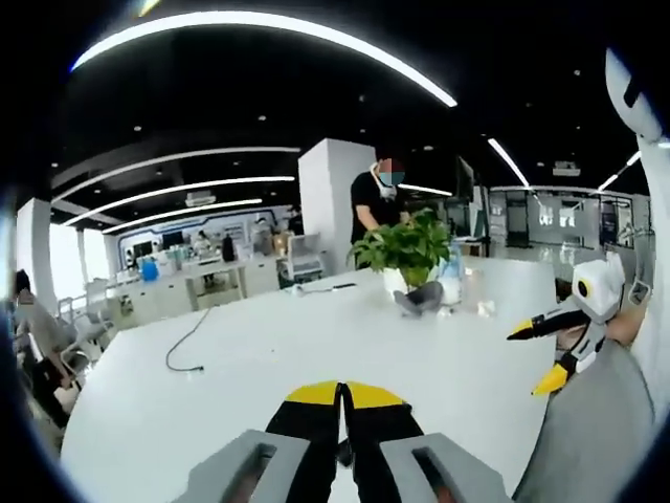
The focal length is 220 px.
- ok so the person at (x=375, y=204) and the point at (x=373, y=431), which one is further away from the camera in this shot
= person at (x=375, y=204)
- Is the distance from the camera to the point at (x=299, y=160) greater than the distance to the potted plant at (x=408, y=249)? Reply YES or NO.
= YES.
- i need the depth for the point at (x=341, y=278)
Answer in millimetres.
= 1253
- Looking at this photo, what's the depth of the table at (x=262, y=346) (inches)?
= 22.2
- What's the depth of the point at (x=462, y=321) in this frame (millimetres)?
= 575
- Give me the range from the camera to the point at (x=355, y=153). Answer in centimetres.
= 312.7
